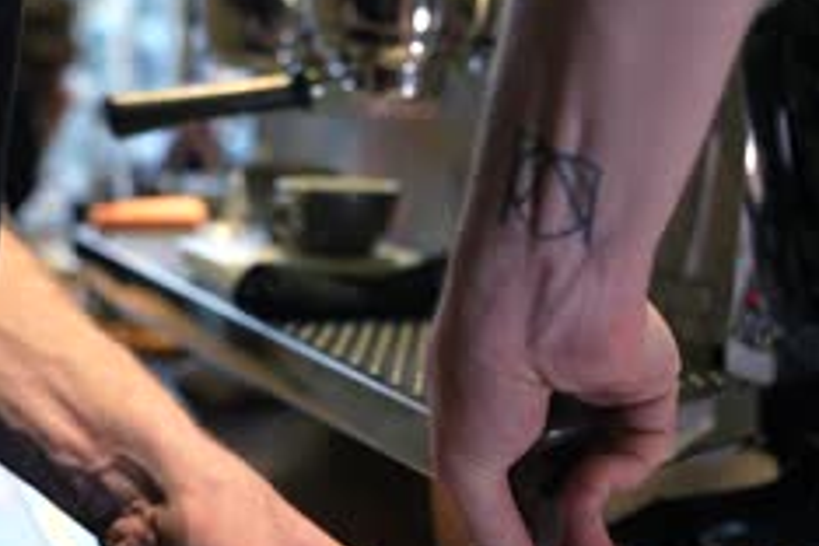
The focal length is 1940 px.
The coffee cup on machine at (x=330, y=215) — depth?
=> Roughly 135 cm
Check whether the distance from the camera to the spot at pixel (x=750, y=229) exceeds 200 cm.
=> No
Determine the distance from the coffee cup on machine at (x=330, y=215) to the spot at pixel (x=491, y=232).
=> Roughly 75 cm
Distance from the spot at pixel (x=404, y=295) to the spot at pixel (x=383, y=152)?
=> Roughly 38 cm
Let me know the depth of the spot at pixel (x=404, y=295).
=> Roughly 120 cm
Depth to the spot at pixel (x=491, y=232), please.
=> Roughly 61 cm
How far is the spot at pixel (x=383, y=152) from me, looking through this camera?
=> Roughly 156 cm
